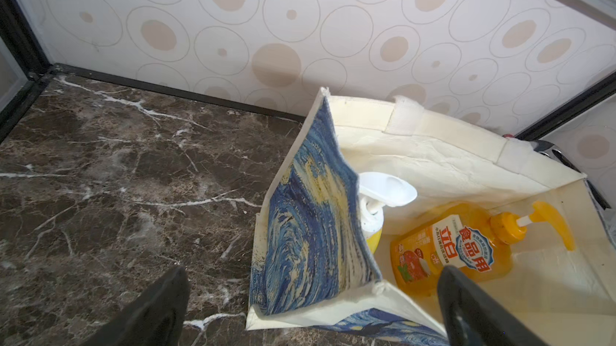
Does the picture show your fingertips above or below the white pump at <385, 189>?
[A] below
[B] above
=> A
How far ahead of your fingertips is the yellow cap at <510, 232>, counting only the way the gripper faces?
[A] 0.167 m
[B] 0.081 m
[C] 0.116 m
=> A
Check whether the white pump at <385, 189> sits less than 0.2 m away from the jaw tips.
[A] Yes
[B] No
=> A
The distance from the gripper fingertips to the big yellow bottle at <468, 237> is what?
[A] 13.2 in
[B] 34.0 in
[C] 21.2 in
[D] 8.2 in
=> A
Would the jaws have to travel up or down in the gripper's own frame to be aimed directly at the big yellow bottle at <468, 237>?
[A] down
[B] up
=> A
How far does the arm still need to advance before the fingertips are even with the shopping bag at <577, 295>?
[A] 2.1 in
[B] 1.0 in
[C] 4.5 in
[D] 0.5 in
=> C
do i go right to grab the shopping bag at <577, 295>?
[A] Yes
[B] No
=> A
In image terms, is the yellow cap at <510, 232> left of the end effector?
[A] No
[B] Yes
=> A
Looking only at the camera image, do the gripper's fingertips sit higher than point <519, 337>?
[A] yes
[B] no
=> A
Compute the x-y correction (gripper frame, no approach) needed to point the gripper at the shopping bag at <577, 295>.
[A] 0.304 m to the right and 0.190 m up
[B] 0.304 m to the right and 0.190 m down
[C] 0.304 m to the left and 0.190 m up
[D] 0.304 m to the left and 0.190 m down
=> B
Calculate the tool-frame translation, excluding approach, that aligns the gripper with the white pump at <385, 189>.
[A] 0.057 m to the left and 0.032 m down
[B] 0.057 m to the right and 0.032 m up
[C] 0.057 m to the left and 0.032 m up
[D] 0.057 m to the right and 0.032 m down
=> D
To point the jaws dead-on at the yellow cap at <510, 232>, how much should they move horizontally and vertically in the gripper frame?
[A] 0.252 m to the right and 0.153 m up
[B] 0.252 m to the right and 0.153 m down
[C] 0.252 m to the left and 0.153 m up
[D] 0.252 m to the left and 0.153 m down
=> B
